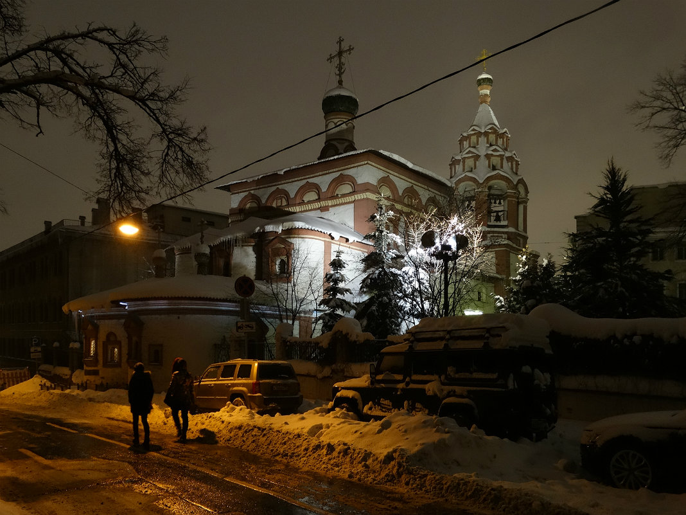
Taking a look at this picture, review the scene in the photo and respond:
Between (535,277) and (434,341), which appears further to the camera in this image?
(535,277)

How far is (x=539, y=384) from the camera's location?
428 inches

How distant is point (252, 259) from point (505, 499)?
2894 centimetres

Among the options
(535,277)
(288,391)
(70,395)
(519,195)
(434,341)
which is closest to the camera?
(434,341)

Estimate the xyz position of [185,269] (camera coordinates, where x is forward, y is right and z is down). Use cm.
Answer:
(3725, -989, 77)

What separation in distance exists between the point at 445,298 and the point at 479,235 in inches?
349

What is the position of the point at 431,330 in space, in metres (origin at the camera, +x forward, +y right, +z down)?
(12.38, 1.85, 1.53)

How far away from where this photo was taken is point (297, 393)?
619 inches

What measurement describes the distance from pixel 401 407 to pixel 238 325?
635cm

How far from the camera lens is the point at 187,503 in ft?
24.7

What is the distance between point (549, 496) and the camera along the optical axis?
24.0 feet

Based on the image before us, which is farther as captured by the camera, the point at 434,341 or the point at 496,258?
the point at 496,258

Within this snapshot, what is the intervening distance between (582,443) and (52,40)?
1058 centimetres

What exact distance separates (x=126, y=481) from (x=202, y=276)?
65.6ft

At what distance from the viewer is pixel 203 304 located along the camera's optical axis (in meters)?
25.5

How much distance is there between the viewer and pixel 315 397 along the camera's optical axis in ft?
65.8

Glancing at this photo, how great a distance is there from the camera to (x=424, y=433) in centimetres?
944

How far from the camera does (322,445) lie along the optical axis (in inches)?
400

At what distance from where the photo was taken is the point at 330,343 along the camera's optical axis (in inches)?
782

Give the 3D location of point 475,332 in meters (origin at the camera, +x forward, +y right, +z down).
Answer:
(11.49, 2.57, 1.45)

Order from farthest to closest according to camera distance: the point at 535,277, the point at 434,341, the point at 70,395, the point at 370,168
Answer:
the point at 370,168 → the point at 535,277 → the point at 70,395 → the point at 434,341

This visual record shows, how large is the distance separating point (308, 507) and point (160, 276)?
2908 cm

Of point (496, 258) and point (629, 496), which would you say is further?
point (496, 258)
